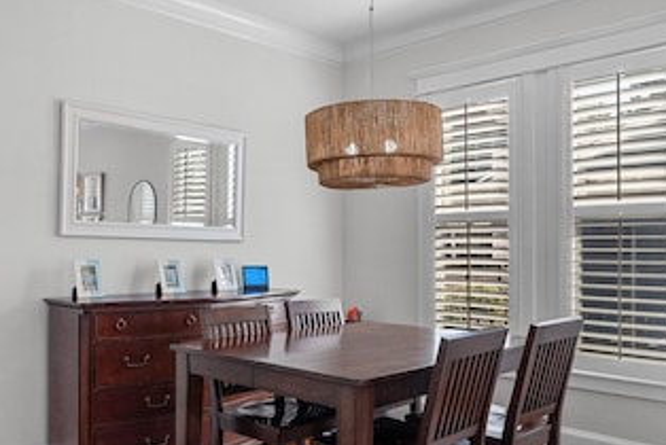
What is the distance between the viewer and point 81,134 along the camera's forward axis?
11.8 feet

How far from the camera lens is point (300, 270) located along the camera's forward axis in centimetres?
489

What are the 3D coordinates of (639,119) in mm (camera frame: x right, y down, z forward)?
(1606, -544, 3800)

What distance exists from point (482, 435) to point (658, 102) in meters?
2.23

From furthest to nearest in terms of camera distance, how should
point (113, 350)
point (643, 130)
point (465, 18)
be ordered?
point (465, 18) → point (643, 130) → point (113, 350)

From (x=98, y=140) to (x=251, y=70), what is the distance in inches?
50.5

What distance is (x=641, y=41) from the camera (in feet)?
12.5

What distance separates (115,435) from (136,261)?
1.05m

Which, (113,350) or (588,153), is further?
(588,153)

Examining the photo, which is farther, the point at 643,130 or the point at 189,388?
the point at 643,130

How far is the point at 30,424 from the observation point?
336 centimetres

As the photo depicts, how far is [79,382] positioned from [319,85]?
9.32ft

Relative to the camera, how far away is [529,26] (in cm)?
427

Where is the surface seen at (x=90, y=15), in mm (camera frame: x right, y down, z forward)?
(-1333, -1129, 3640)

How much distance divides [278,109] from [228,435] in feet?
7.32

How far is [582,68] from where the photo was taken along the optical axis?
4.03 meters

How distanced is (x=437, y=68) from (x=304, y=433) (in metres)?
2.85

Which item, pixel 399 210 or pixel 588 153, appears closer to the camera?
pixel 588 153

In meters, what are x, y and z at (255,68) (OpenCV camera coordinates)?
(-0.54, -1.04, 4.60)

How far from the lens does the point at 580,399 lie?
13.1ft

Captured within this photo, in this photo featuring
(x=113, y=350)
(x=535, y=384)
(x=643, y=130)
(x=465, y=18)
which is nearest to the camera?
(x=535, y=384)

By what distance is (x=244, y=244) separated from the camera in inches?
178

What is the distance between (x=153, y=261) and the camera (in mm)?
3972
